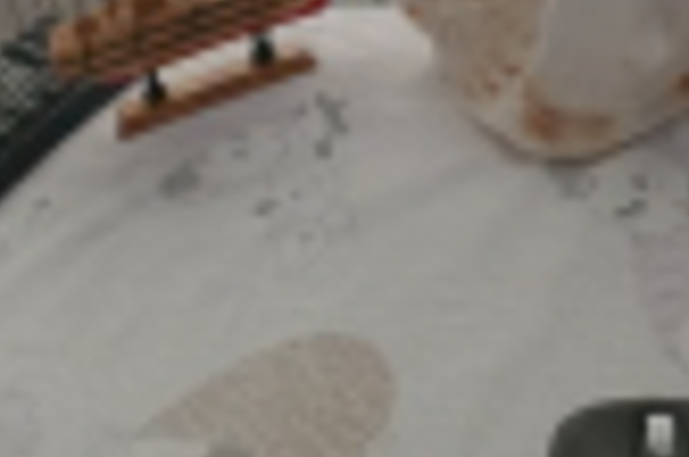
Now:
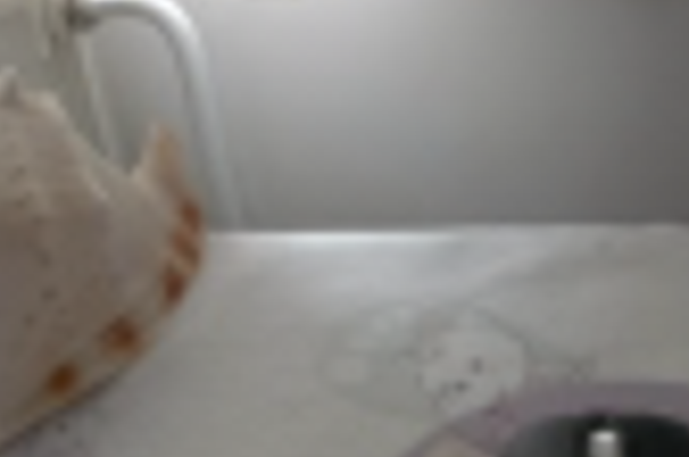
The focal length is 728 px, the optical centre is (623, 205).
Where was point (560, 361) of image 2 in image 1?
out of view
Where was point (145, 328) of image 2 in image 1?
out of view
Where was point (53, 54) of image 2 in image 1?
out of view
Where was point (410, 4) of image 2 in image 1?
out of view
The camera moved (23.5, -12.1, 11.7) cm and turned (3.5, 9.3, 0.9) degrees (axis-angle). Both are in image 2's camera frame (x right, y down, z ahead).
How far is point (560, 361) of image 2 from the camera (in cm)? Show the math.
Same point in image 1: out of view, so can't triangulate
Estimated depth ~ 32.4 cm
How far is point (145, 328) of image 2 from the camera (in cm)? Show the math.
Same point in image 1: out of view, so can't triangulate
Estimated depth ~ 30.1 cm
